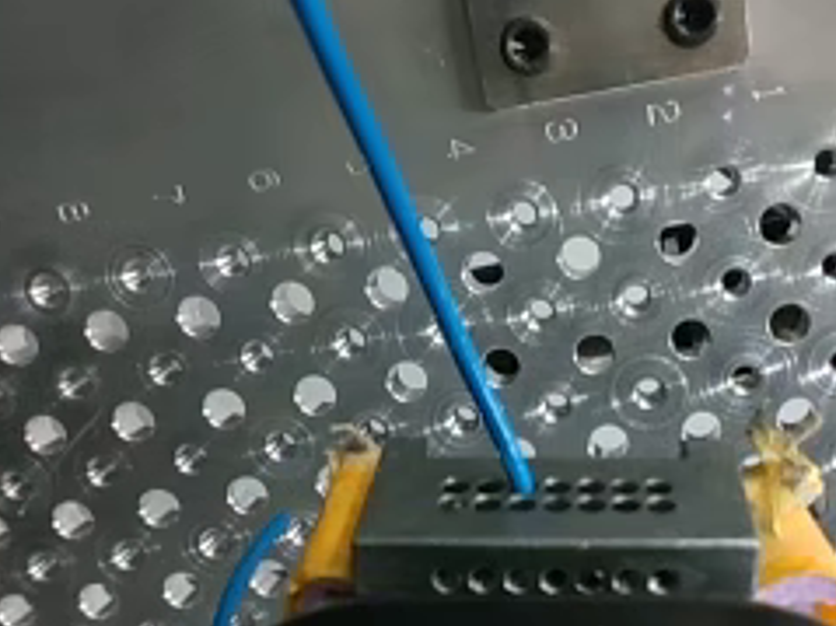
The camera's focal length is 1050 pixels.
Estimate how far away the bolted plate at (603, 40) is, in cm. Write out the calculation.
Actual size ≈ 5.4 cm
Edge pixels: (466, 54), (746, 54)
Size in pixels = 746 - 466 = 280 px
Depth = focal length · actual size / size in pixels = 1050 · 5.4 / 280 = 20.2 cm
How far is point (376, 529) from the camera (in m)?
0.107
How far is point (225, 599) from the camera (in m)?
0.240
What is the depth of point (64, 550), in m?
0.242
